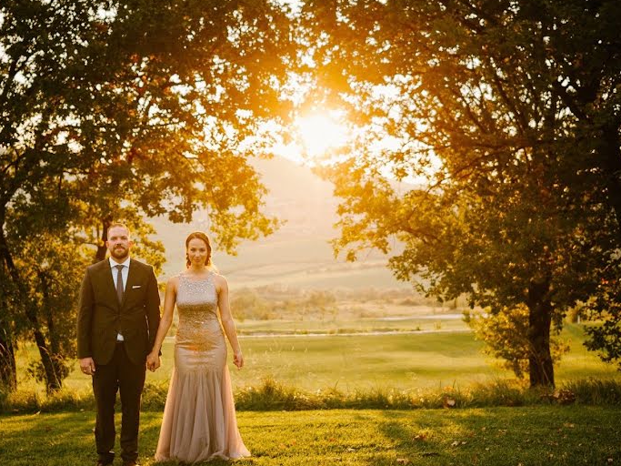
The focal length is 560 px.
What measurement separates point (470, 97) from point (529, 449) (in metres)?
11.9

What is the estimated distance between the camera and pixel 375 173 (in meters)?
16.7

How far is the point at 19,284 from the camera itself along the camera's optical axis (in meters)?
14.1

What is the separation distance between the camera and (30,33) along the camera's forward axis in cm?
1293

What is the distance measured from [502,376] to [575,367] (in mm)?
5538

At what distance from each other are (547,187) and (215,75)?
899 cm

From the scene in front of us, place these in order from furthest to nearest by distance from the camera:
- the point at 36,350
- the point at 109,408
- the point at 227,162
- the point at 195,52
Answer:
the point at 36,350 → the point at 227,162 → the point at 195,52 → the point at 109,408

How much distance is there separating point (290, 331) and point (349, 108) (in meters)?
34.7

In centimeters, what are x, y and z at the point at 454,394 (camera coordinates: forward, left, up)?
(1096, -278, -312)

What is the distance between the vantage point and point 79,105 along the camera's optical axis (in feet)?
40.5

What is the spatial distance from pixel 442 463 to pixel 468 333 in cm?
3811

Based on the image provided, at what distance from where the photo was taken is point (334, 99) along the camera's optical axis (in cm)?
1644

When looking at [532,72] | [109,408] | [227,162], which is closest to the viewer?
[109,408]

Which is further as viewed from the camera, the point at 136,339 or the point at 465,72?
the point at 465,72

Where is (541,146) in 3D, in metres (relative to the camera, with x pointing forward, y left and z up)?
(12.95, -5.27, 1.96)

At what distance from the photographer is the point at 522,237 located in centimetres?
1206

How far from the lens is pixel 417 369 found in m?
26.8

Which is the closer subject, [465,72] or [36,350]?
[465,72]

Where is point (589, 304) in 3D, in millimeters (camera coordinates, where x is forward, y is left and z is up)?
(14005, -6863, -1755)

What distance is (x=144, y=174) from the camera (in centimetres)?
1550

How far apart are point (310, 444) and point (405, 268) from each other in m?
10.0

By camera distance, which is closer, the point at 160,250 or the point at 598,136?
the point at 598,136

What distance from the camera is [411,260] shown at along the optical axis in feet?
55.0
